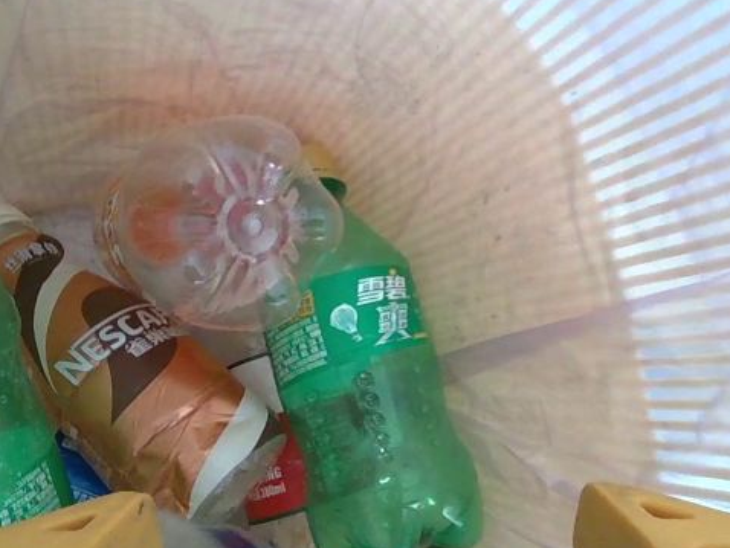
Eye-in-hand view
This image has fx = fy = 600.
1. Scanning the photo from its right edge to its left, does the centre come after or before the Nescafe bottle near 135,379?
before
2. Leave the leftmost of the two items and take the other. Which one gets taken, the green bottle near 371,406 or the Nescafe bottle near 135,379?
the green bottle
